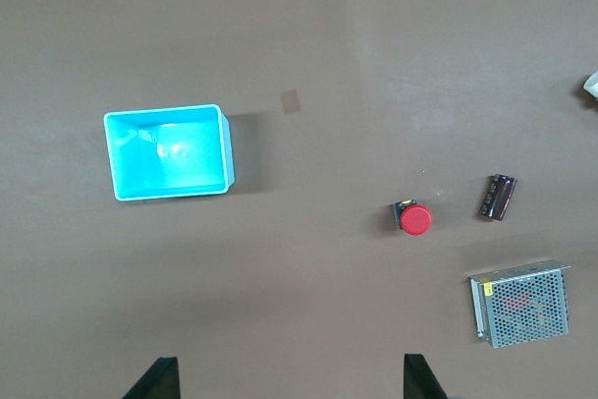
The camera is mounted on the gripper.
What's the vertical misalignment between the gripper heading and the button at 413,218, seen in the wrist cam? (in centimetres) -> Up by 3.7 cm.
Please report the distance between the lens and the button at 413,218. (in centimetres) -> 47.8 cm.
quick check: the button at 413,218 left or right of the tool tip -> Right.
